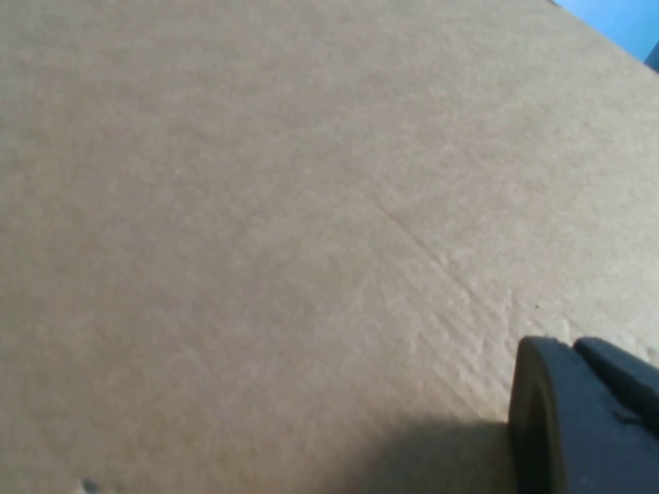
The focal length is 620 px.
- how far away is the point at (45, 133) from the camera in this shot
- ~14.6 centimeters
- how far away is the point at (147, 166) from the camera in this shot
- ~14.8 centimeters
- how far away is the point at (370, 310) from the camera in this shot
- ~13.7 centimeters
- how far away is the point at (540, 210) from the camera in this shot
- ~17.6 centimeters
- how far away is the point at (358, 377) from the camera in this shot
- ~12.5 centimeters
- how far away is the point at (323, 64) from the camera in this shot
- ~19.5 centimeters
